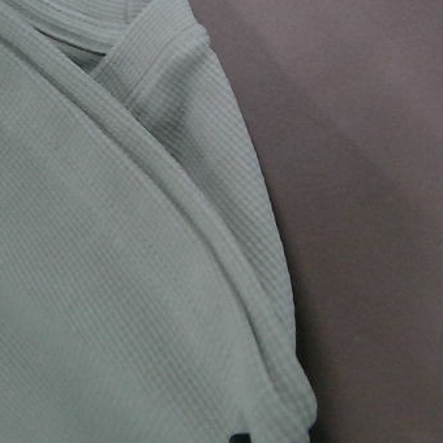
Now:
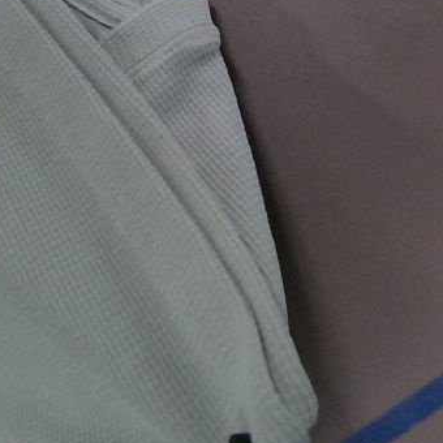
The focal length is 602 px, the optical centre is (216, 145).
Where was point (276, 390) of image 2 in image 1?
moved
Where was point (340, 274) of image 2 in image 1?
out of view
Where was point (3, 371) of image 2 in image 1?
out of view
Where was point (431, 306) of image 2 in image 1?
out of view
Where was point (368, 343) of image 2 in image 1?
out of view
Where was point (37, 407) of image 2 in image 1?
out of view
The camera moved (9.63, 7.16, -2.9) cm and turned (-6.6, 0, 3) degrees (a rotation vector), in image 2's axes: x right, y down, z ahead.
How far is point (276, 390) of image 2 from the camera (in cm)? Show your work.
Match in image 1: it moved, so can't triangulate
Depth ≈ 16.7 cm
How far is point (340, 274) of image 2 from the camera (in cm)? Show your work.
Match in image 1: out of view, so can't triangulate
Depth ≈ 22.2 cm
